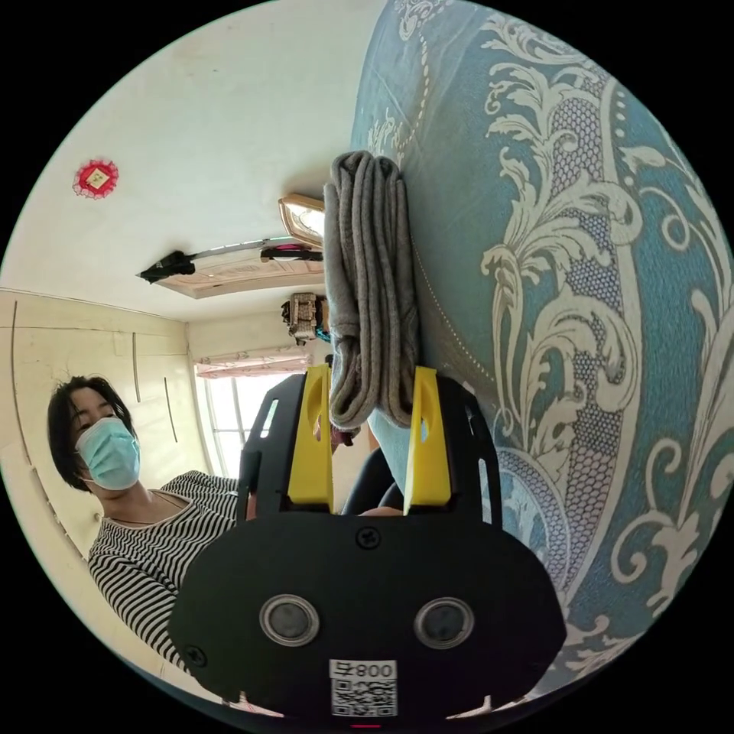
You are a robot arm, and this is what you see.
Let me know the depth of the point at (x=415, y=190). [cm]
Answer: roughly 19.3 cm
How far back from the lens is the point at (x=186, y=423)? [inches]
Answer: roughly 125.7 in
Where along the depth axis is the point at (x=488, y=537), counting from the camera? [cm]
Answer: roughly 4.3 cm
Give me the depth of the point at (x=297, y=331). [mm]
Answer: roughly 2807 mm
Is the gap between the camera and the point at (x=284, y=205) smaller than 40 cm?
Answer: nope
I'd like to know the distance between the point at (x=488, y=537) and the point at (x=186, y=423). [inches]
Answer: roughly 192.0 in
